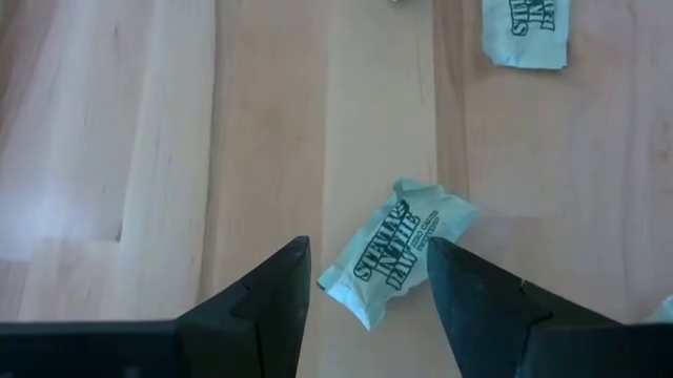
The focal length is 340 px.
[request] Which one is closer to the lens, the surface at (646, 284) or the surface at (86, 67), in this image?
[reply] I'd say the surface at (646, 284).
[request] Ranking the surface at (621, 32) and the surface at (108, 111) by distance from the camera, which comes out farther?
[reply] The surface at (108, 111) lies farther out.
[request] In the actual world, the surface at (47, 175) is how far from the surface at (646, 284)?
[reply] ~9.6 in
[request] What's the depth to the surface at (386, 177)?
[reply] Approximately 5.2 in.
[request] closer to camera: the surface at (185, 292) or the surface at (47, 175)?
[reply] It looks like the surface at (185, 292) is nearer.
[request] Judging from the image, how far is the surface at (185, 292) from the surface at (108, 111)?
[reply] Just about 3.7 in.
